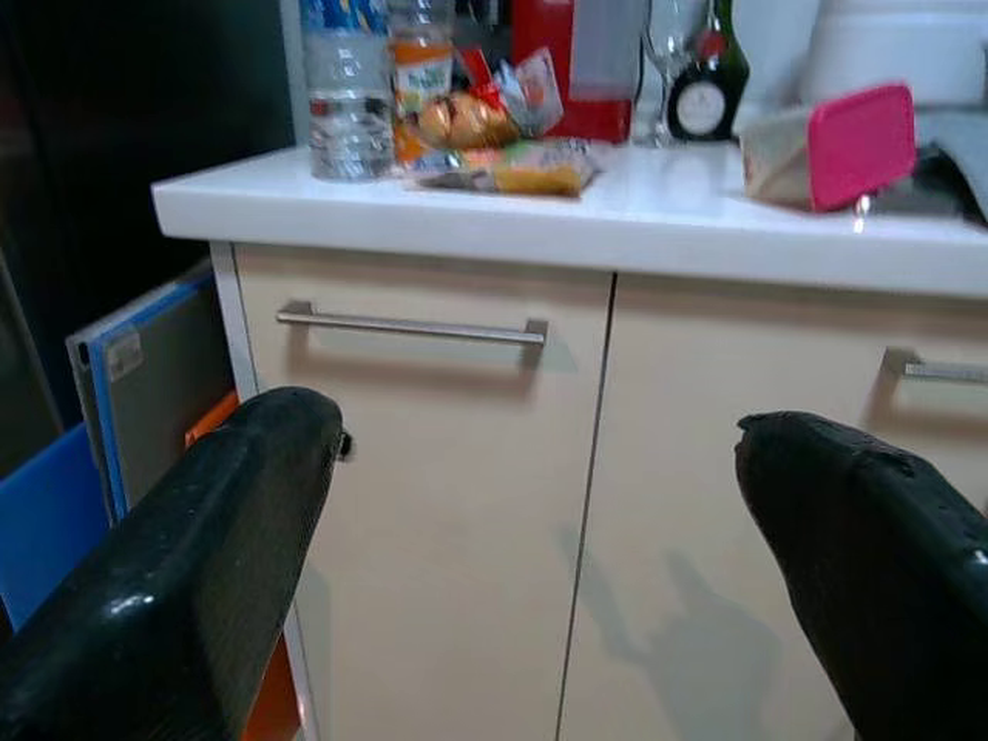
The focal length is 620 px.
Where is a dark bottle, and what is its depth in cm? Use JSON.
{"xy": [707, 88], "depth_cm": 75.9}
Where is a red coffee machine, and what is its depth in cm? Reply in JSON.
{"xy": [592, 37], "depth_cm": 67.6}
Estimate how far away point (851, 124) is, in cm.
39.7
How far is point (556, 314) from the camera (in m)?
0.439
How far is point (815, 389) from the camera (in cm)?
43.1
